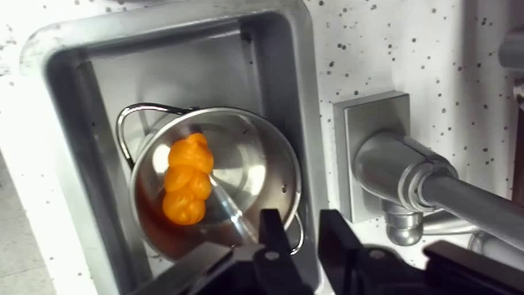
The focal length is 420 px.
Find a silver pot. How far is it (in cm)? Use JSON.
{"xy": [255, 174], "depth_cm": 34.7}
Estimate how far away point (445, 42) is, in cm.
32.0
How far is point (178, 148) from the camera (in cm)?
31.2
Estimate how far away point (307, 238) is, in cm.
34.1
